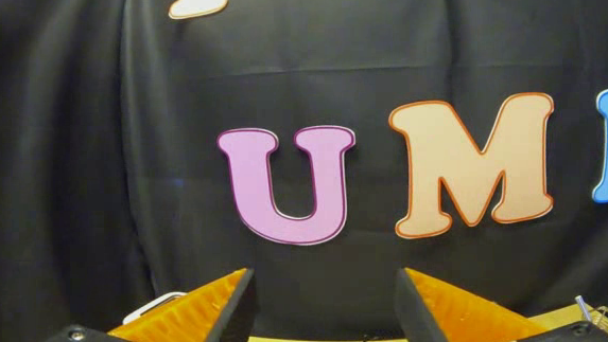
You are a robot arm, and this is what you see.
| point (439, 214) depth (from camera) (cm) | 64.6 |
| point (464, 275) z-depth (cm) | 66.1 |
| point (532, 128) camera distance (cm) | 58.9 |
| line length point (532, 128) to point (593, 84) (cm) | 22.7 |
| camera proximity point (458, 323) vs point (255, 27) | point (458, 323) |
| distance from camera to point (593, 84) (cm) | 54.7 |
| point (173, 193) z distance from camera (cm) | 77.7 |
